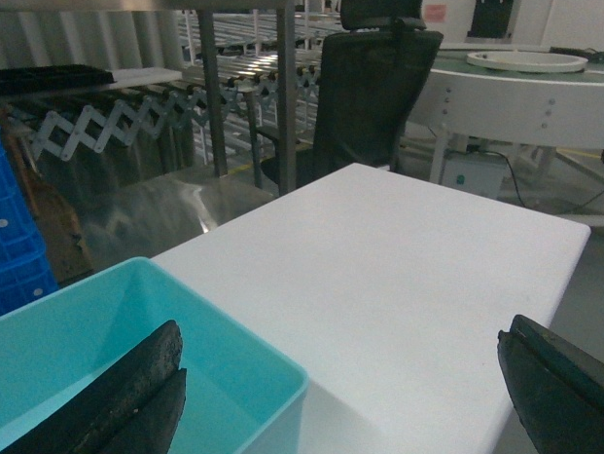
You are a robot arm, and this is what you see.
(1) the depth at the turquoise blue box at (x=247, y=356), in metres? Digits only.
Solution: 0.312
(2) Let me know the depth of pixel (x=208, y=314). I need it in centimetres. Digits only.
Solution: 33.4
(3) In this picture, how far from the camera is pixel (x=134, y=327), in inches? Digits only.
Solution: 16.3
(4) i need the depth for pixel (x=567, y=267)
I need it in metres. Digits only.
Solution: 0.567
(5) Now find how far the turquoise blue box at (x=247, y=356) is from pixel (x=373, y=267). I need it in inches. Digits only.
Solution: 11.8
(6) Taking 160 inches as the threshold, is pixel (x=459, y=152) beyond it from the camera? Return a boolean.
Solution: False
